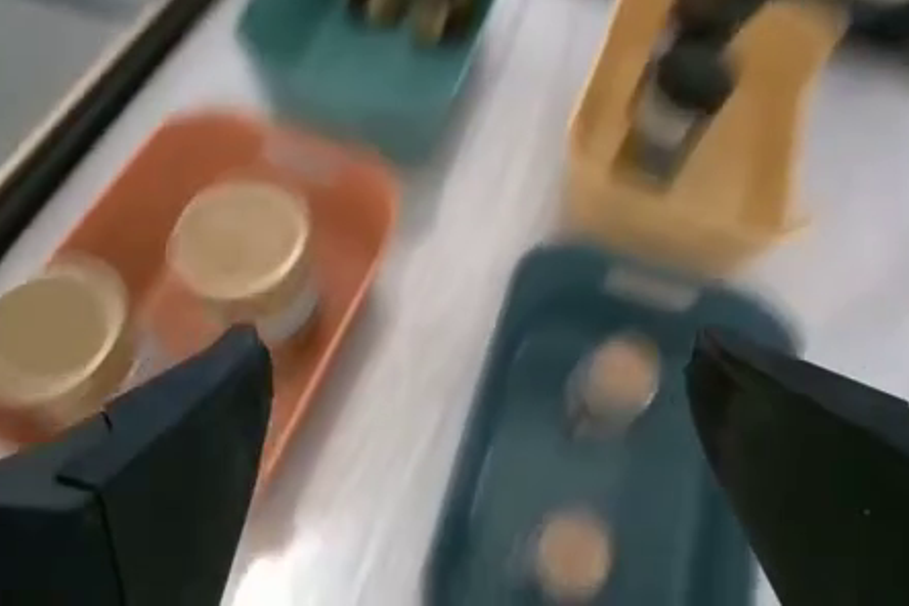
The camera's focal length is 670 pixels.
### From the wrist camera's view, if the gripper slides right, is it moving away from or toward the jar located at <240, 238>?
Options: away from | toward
away from

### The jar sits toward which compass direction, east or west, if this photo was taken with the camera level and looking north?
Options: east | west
west

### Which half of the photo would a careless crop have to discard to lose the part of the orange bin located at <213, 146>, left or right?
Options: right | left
left

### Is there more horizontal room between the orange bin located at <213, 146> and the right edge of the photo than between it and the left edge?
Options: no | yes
yes

